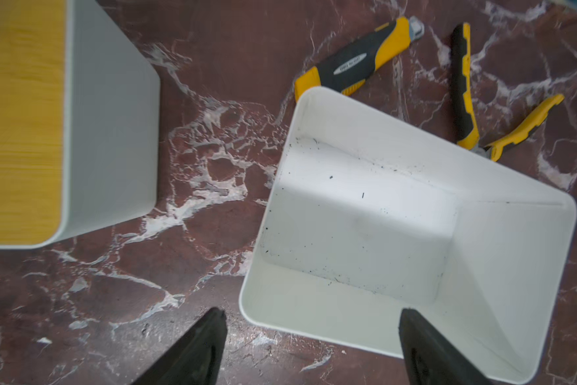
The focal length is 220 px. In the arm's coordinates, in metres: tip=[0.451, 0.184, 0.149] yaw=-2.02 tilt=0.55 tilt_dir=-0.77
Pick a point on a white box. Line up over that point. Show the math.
White box: at (400, 223)
Spot straight below the gripper: (287, 256)
Offset right in the picture ≈ 0.122 m
Offset up in the picture ≈ 0.031 m
Picture right, in the arm's axes = (cos(yaw), sin(yaw)) = (cos(-2.02), sin(-2.02)) = (-0.434, -0.901)
Picture up, in the arm's axes = (-sin(yaw), cos(yaw)) = (0.901, -0.434)
Move = offset right × picture right + offset up × picture up = 0.122 × (-0.434, -0.901) + 0.031 × (0.901, -0.434) = (-0.025, -0.123) m
Goal = tip + move = (0.451, 0.184) + (-0.025, -0.123) = (0.426, 0.061) m
Distance to move = √((-0.025)² + (-0.123)²) = 0.126 m
Lined up already (within 0.02 m)? 0.126 ≥ 0.02, so no
